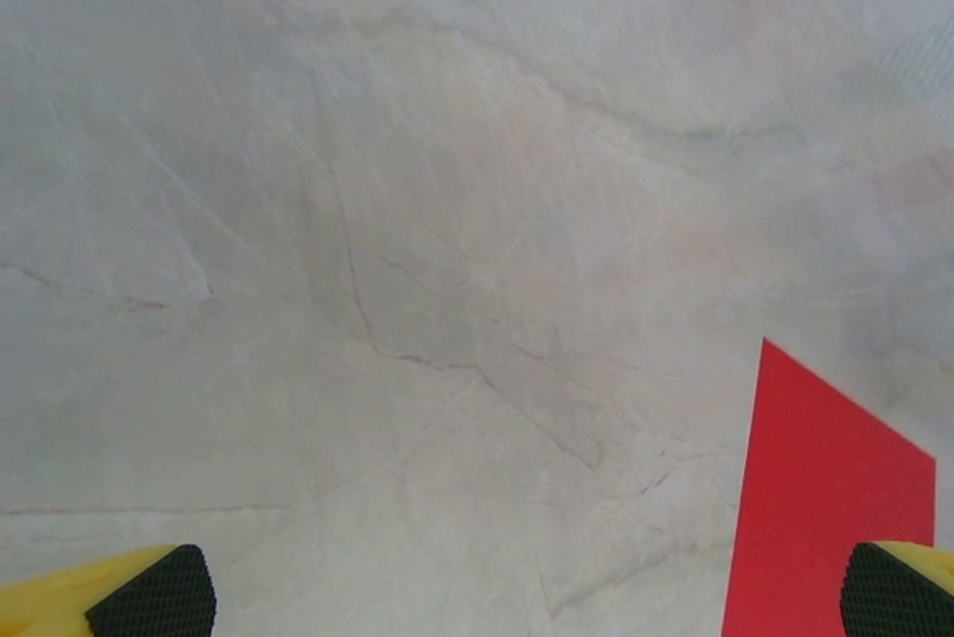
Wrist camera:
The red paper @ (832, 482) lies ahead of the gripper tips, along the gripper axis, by 193 mm.
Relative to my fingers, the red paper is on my right.
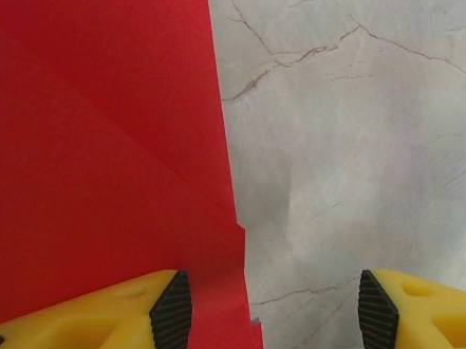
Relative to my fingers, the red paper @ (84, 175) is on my left.
